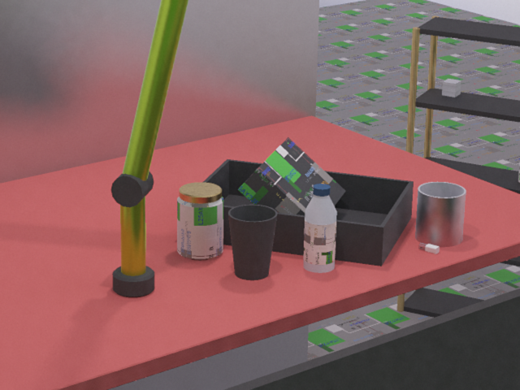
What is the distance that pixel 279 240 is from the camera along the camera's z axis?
8.787 feet

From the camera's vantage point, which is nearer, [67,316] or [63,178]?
[67,316]

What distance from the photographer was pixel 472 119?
652.1cm

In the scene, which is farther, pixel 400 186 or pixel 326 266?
pixel 400 186

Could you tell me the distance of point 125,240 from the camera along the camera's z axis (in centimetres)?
246.5

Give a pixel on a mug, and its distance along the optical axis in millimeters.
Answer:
[440, 214], 2703 millimeters

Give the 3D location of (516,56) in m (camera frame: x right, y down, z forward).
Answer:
(1.320, -0.713, 7.581)

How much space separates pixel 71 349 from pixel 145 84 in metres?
0.439

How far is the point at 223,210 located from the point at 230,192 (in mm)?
322

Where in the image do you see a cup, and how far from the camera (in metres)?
(252, 240), 2.527 metres

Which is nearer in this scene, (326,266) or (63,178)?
(326,266)

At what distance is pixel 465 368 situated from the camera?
2196 millimetres

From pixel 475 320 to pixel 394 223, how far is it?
545 millimetres

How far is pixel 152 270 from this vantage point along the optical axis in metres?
2.509

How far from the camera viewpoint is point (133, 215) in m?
2.446

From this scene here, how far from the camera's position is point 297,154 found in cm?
283.0

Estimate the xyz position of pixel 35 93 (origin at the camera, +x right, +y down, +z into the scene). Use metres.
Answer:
(-0.457, -0.206, 2.997)

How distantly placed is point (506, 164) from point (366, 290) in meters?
3.526

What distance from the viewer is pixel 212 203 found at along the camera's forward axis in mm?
2611
